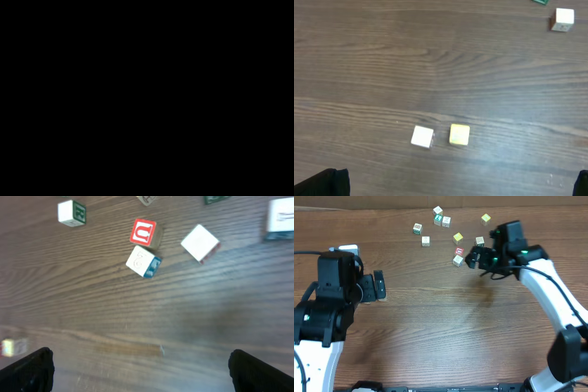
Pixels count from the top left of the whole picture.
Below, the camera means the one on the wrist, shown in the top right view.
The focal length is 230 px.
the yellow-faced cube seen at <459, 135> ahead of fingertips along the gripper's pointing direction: 23.2 centimeters.
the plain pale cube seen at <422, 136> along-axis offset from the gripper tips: 23.3 centimeters.
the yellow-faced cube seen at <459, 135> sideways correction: Right 1.1 centimeters.
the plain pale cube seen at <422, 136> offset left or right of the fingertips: Left 4.8 centimeters.
